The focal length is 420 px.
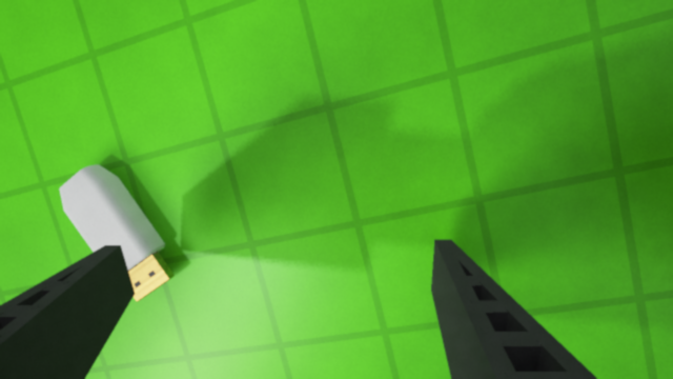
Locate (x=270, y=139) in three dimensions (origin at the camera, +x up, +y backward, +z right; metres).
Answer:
(0.014, -0.115, -0.018)

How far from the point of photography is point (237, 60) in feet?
0.37

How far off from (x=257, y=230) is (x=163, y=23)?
6.3 cm

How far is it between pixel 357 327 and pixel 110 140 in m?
0.09

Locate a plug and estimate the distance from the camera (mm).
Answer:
(116,224), 118 mm

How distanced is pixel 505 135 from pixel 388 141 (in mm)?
28

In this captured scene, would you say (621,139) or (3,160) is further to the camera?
(3,160)

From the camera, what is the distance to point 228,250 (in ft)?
0.41

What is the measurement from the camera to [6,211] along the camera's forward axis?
138 millimetres

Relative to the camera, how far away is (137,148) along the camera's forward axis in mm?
124

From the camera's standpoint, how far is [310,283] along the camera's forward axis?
120 mm

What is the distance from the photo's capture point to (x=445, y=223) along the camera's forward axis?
0.358ft

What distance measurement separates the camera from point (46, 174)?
0.13 meters

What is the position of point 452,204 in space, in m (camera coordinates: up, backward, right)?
(-0.004, -0.108, 0.030)

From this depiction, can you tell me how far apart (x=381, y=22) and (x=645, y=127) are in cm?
6.6

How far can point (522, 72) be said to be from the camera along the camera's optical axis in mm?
99

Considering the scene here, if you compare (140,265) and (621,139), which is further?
(140,265)
